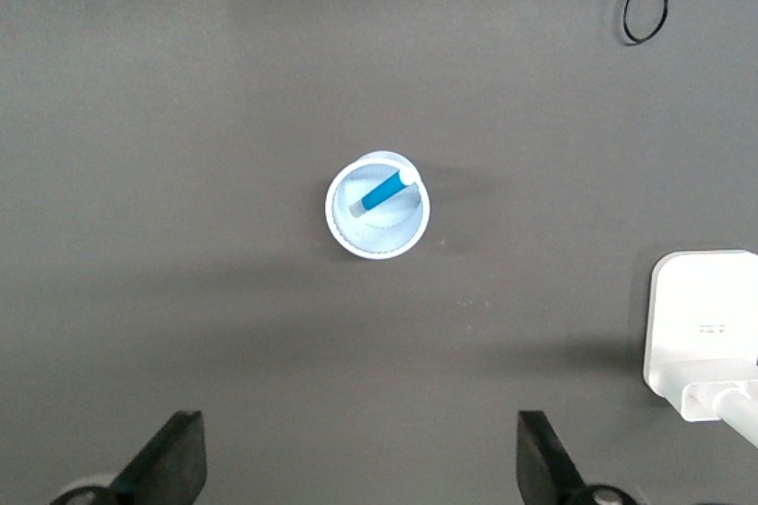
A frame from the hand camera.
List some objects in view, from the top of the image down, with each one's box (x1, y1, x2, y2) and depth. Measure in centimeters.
1. white cup: [325, 150, 430, 259], 53.8 cm
2. blue marker: [350, 168, 419, 217], 45.7 cm

